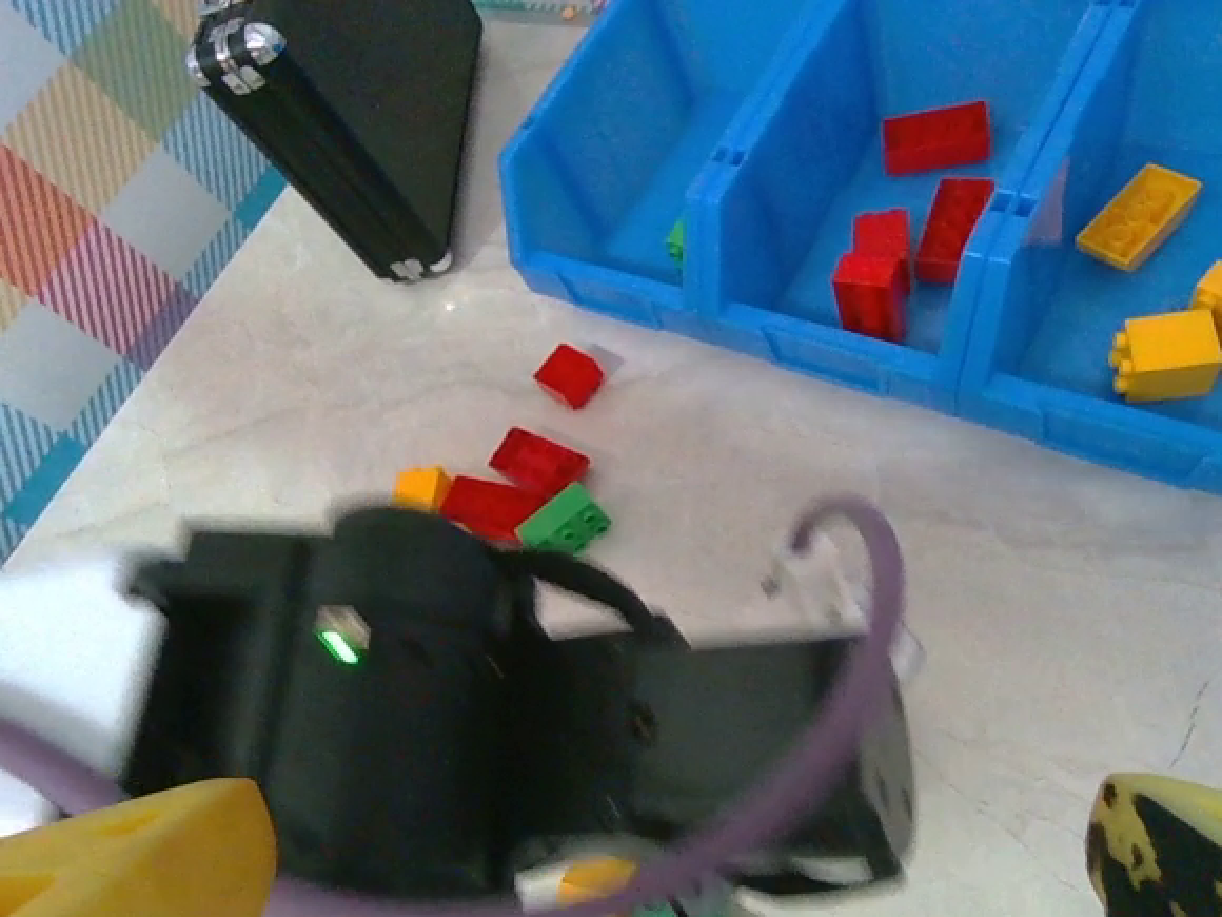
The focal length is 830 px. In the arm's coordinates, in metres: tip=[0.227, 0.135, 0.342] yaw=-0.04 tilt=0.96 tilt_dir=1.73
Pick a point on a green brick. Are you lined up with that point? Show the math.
Green brick: pixel (569, 521)
Where the gripper would land if lowered vertically: (875, 907)
Offset right in the picture ≈ -0.148 m
Offset up in the picture ≈ 0.204 m
Picture right, in the arm's axes = (cos(yaw), sin(yaw)) = (cos(-0.04), sin(-0.04)) = (0.999, -0.040)
Picture up, in the arm's axes = (-sin(yaw), cos(yaw)) = (0.040, 0.999)
Move = offset right × picture right + offset up × picture up = -0.148 × (0.999, -0.040) + 0.204 × (0.040, 0.999) = (-0.140, 0.210) m
Goal = tip + move = (0.227, 0.135) + (-0.140, 0.210) = (0.087, 0.345) m
Distance to move = √((-0.140)² + 0.210²) = 0.252 m
Lined up (within 0.02 m)? 0.252 ≥ 0.02, so no
